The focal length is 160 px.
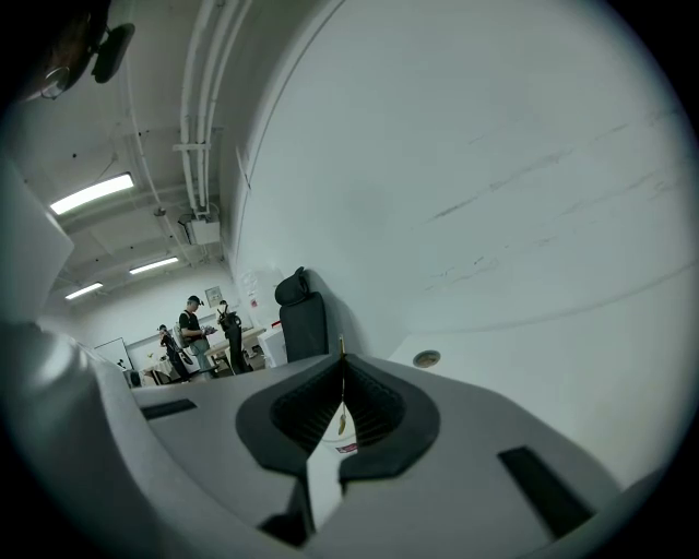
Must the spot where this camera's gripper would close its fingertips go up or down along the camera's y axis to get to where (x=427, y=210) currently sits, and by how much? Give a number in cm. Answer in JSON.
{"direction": "up", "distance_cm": 21.9}

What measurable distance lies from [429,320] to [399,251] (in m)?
0.23

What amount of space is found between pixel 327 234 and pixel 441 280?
1.565 ft

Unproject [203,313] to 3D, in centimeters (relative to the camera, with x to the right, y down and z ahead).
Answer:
(-422.9, 110.5, 386.4)

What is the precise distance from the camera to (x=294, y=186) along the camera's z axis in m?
0.76

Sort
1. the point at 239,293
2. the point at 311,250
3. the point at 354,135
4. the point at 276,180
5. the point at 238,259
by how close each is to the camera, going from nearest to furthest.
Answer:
the point at 354,135
the point at 311,250
the point at 276,180
the point at 238,259
the point at 239,293

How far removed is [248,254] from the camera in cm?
194.2

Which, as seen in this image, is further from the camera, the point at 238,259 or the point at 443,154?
the point at 238,259

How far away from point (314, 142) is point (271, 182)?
20.75 inches

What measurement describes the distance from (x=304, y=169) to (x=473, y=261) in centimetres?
75.3

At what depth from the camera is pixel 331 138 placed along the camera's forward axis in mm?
507

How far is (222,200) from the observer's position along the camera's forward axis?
99.23 inches

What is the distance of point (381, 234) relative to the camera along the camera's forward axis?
0.49m

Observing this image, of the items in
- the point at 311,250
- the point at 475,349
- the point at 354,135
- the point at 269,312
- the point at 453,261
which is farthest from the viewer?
the point at 269,312

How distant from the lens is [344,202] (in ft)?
1.85

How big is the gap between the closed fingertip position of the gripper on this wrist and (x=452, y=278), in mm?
387

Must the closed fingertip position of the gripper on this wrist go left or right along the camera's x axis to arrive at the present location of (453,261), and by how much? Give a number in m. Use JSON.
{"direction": "right", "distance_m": 0.266}

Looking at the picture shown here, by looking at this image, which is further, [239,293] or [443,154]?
[239,293]

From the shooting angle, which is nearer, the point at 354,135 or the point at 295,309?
the point at 354,135

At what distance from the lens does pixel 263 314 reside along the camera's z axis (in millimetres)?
1129

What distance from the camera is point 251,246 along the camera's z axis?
5.533 ft

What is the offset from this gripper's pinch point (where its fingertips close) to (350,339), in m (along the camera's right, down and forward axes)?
(0.016, 0.256, 0.675)

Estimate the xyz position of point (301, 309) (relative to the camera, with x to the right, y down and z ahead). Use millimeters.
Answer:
(-244, 176, 844)

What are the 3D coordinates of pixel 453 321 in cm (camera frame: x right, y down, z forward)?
(29.0, 12.5, 40.0)

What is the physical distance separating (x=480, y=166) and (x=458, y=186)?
6.6 centimetres

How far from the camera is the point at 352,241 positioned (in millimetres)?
594

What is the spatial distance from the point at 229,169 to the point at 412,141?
2.54 meters
